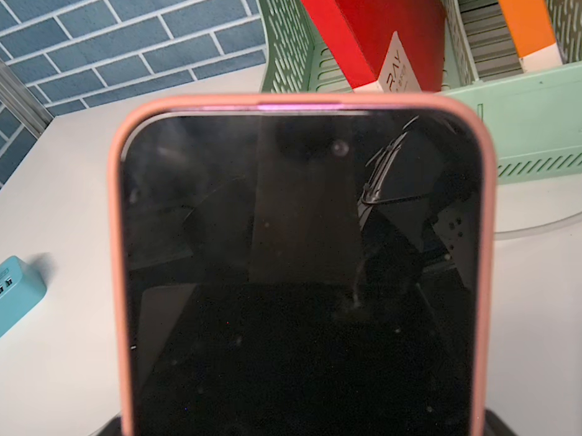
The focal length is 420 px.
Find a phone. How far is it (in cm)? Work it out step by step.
Location: (304, 212)
Edges: (117, 321), (487, 321)
Size in the image = 487 - 117 = 370 px
Real size ≈ 6.9 cm
Distance from the camera = focal length × real size / size in the image = 420 × 6.9 / 370 = 7.8 cm
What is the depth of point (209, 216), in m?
0.075
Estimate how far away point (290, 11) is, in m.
0.446
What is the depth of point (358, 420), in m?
0.078
